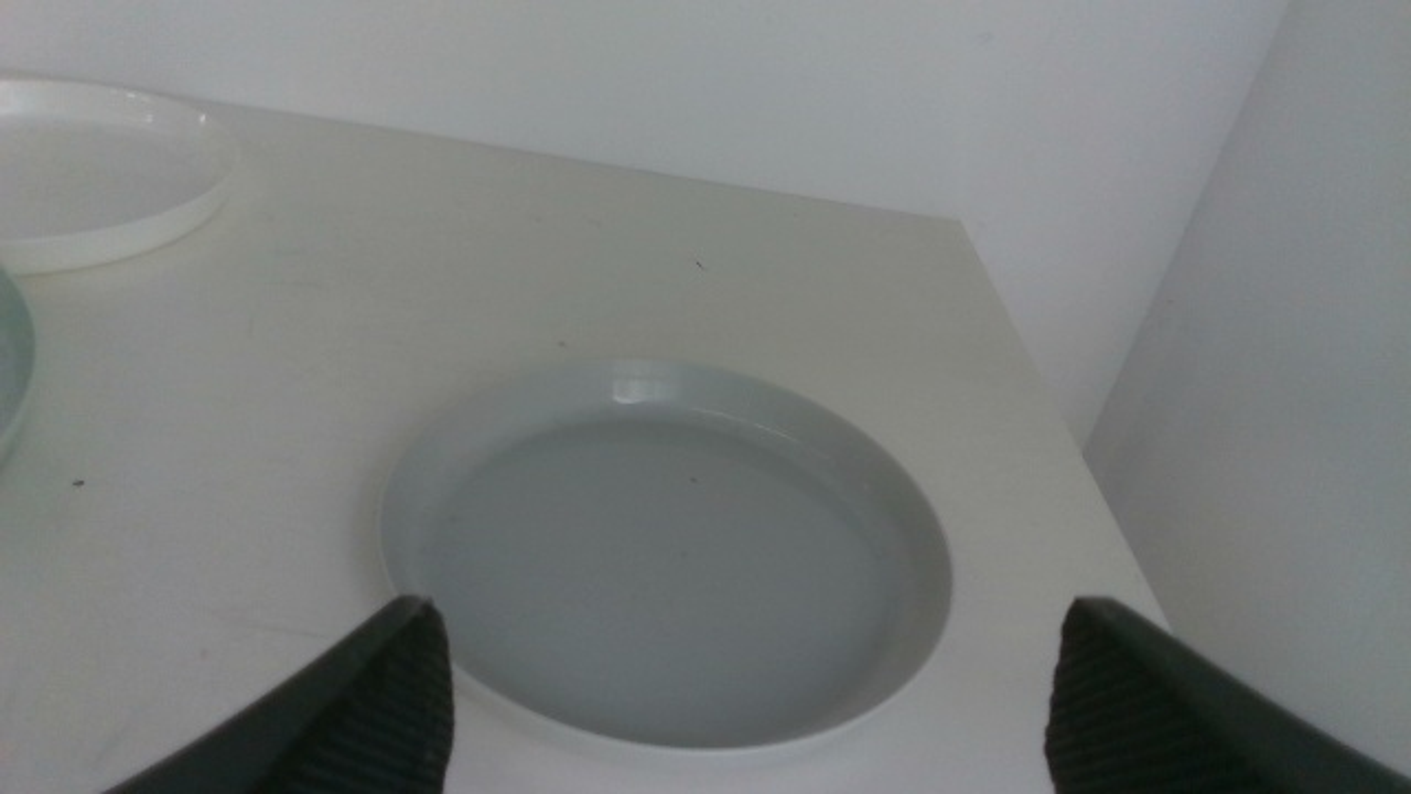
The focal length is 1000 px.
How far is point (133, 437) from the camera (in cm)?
35.0
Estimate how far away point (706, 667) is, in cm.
30.2
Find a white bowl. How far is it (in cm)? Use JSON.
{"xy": [91, 164], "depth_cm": 50.9}
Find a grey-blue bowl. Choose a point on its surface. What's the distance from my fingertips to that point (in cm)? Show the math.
Where the fingertips would meet: at (761, 660), depth ≈ 11.9 cm
Grey-blue bowl: at (660, 550), depth ≈ 34.1 cm
Ahead = object depth - fingertip depth = 34.1 - 11.9 = 22.2 cm
Right of the fingertips ≈ -2.2 cm
Down from the fingertips ≈ 2.2 cm
Straight-line distance = √(ahead² + right² + down²) = √(22.2² + (-2.2)² + 2.2²) = 22.4 cm
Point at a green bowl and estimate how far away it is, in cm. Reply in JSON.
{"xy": [9, 351], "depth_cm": 36.9}
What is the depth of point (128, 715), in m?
0.262
